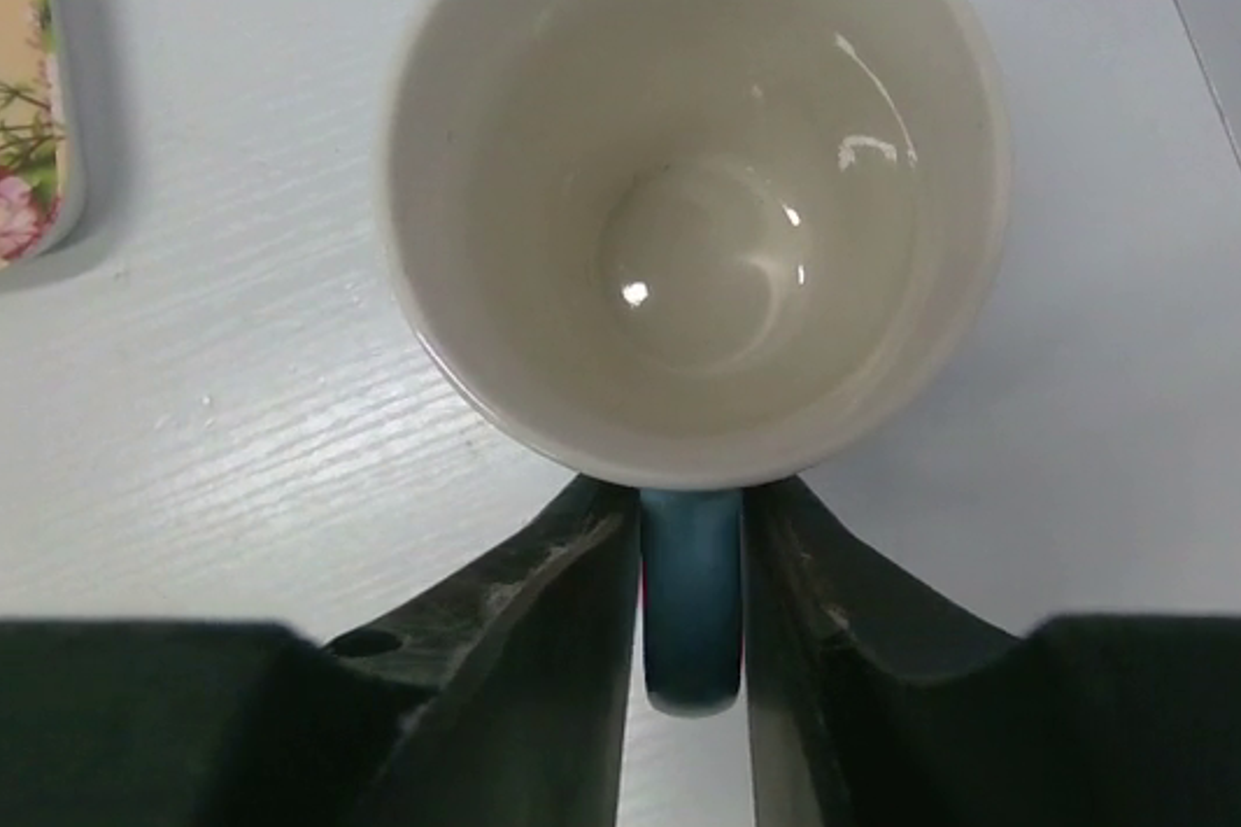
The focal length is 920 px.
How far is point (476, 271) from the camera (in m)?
0.127
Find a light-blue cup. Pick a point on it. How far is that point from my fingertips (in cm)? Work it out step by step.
Where the fingertips would meet: pixel (686, 483), depth ~ 14.9 cm
Light-blue cup: pixel (695, 201), depth ~ 15.5 cm
Forward = object depth - fingertip depth = 15.5 - 14.9 = 0.6 cm
Right of the fingertips ~ 0.1 cm
Down from the fingertips ~ -4.7 cm
Total distance = sqrt(forward**2 + right**2 + down**2) = sqrt(0.6**2 + 0.1**2 + (-4.7)**2) = 4.7 cm
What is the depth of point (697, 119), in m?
0.147
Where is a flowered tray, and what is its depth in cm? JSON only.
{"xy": [22, 201], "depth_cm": 21.7}
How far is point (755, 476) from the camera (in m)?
0.108
